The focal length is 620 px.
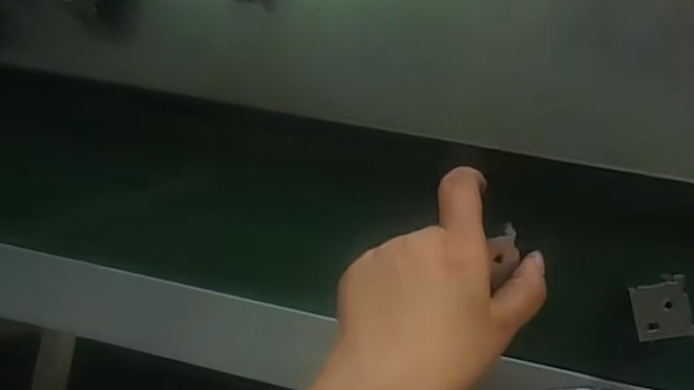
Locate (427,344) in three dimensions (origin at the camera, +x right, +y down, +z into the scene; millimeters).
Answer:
(36, 66, 271)

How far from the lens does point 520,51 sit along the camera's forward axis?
375 mm

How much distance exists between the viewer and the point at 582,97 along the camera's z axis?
368mm

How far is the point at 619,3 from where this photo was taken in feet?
1.16

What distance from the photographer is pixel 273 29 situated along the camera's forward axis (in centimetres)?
39.2

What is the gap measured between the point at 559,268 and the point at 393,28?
8.08 inches

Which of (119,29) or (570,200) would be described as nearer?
(119,29)

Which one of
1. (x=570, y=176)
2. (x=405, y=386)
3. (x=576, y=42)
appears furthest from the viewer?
(x=570, y=176)

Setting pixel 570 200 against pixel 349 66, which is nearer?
pixel 349 66

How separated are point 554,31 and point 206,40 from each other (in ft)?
0.69

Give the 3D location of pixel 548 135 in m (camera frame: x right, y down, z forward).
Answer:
(0.123, -0.036, 0.375)

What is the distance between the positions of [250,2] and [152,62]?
0.07 metres

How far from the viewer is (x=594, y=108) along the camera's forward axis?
0.37 metres

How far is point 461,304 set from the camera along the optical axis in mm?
275

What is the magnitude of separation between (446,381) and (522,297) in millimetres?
61

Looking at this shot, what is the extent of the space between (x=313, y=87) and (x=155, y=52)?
10.1 centimetres

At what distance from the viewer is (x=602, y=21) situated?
35.9 centimetres

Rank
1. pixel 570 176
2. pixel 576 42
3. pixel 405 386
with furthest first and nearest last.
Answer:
pixel 570 176 → pixel 576 42 → pixel 405 386

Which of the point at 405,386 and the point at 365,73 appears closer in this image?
the point at 405,386

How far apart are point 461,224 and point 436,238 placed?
1.4 centimetres

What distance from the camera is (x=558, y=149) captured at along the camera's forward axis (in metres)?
0.38

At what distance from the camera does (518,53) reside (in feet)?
1.23

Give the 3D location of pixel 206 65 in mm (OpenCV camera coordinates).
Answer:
(-86, -80, 395)
